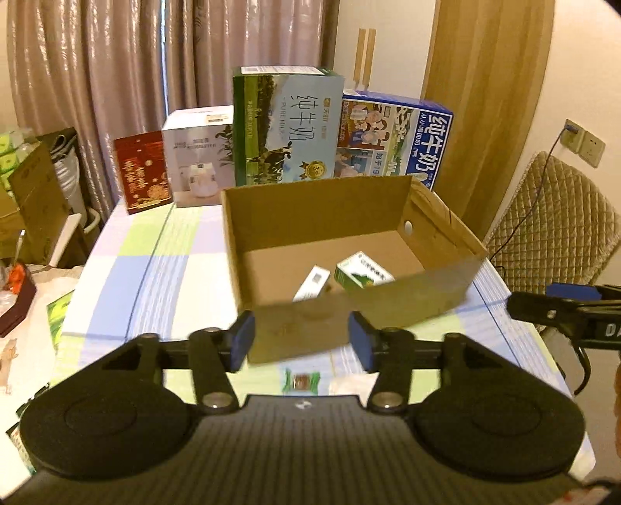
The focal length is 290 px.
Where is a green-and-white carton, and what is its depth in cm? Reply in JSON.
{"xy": [363, 272], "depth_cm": 43.9}
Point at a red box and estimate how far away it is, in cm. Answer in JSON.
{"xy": [142, 177], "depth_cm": 51.7}
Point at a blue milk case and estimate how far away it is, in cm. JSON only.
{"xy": [395, 136], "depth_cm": 59.3}
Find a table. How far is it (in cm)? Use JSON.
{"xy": [155, 272], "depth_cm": 44.6}
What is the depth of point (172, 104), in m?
1.182
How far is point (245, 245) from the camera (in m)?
0.484
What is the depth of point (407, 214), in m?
0.528
